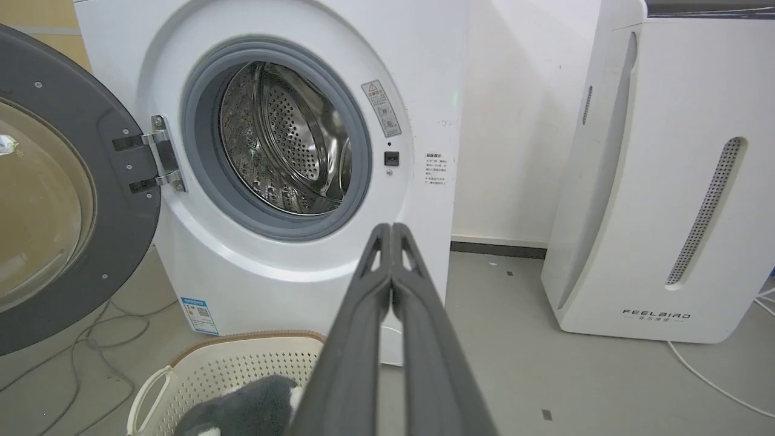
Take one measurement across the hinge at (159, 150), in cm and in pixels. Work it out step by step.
Real span ≈ 11.1 cm
Endpoints: (151, 121), (170, 184)
Span in pixels = √((170 − 151)² + (184 − 121)²) = 66 px
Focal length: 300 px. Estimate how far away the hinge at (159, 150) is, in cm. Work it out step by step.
Depth = focal length × real span / span in pixels = 300 × 11.1 / 66 = 50.5 cm
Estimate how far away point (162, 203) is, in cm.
56.2
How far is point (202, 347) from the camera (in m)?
0.545
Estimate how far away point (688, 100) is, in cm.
45.6
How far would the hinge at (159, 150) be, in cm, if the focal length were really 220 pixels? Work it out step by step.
Depth = focal length × real span / span in pixels = 220 × 11.1 / 66 = 37.0 cm
